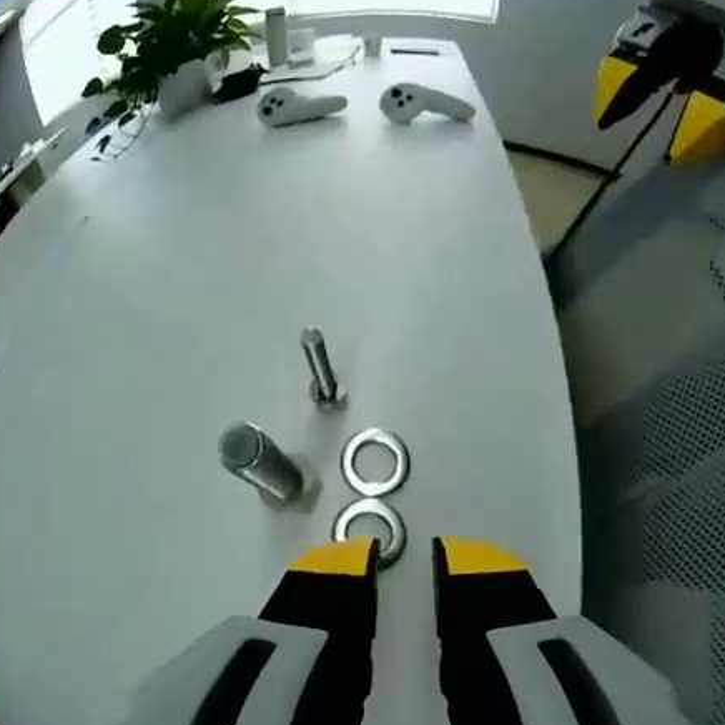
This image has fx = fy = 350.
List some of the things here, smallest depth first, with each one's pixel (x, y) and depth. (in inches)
1. thin metal bolt: [245, 449], 4.4 in
2. metal washer: [388, 554], 6.1 in
3. thin metal bolt: [326, 393], 7.1 in
4. metal washer: [391, 441], 7.2 in
5. white game controller: [281, 105], 14.5 in
6. white game controller: [401, 103], 14.7 in

